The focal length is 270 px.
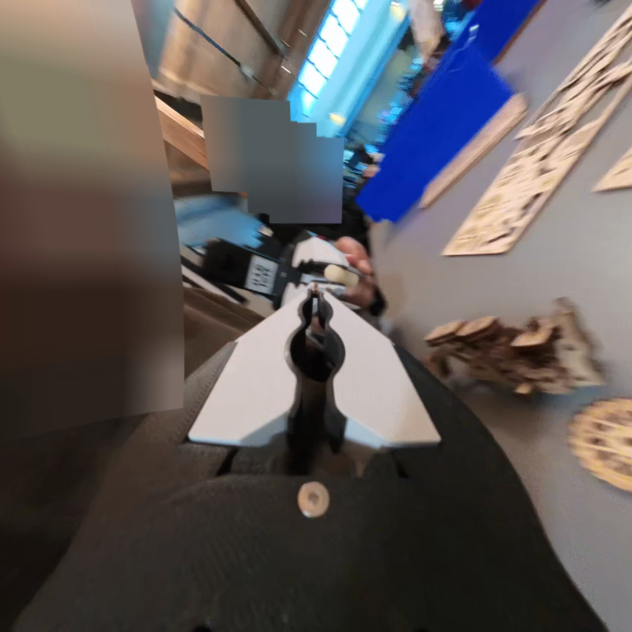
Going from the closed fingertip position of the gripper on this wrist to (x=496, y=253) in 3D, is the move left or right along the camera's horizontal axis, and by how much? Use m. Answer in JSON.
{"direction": "right", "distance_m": 0.153}

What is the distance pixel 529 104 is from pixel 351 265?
346mm

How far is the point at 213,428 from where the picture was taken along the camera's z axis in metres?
0.07

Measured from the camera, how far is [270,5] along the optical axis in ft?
12.55

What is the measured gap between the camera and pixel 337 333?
0.10 m

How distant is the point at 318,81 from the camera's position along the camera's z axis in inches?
196.59

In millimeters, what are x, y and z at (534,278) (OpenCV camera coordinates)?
(146, -25, 177)

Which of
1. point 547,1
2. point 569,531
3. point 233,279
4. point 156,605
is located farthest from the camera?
point 547,1

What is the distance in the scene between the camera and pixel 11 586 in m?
0.13

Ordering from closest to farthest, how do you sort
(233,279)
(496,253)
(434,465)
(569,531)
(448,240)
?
(434,465) < (569,531) < (496,253) < (233,279) < (448,240)

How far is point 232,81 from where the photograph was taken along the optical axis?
415.5cm

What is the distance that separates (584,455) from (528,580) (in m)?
0.10

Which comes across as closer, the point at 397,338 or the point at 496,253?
the point at 496,253

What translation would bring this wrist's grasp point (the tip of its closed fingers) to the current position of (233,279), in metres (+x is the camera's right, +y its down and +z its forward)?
(-0.088, -0.024, 0.131)

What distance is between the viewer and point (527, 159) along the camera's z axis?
0.26 metres

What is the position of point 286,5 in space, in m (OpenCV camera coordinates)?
(-0.463, -4.826, 4.120)

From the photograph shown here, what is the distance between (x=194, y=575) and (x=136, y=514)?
0.73 inches

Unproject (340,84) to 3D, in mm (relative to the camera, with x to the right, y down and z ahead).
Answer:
(453, -4339, 4968)

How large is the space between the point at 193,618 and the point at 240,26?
5.53 meters

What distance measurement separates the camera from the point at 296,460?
225 millimetres

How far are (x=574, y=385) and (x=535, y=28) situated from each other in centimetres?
76.1

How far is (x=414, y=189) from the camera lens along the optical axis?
1.727 ft

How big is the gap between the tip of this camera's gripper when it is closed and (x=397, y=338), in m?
0.17

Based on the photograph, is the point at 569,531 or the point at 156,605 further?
the point at 569,531

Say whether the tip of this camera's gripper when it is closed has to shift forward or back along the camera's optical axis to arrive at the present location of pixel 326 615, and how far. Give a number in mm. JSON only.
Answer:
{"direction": "back", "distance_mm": 115}

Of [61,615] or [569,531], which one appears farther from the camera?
[569,531]
